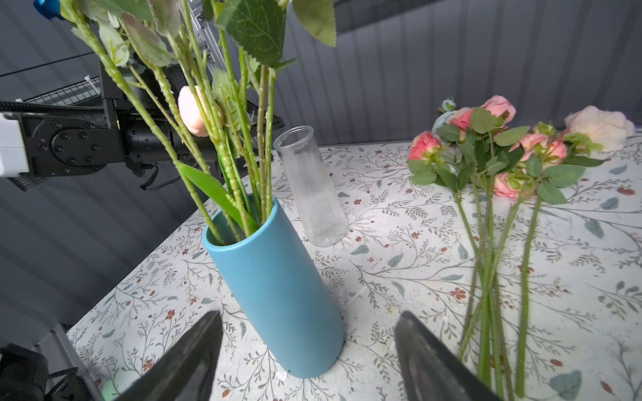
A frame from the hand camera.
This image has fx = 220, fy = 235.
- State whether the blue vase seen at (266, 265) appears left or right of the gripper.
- left
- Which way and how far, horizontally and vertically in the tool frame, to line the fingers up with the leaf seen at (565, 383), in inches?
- right by 9.5in; down by 6.1in
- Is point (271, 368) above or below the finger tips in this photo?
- below
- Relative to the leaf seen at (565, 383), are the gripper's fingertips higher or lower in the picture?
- higher
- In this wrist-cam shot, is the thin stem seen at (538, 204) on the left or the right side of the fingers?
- right
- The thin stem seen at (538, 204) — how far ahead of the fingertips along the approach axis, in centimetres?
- about 23.6cm
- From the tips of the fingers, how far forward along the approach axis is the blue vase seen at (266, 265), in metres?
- about 0.078m
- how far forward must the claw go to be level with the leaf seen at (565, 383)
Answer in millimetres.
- about 50mm
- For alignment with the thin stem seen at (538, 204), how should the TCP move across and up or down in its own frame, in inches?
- right by 14.0in; down by 3.1in
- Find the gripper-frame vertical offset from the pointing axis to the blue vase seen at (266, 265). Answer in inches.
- down by 1.7in
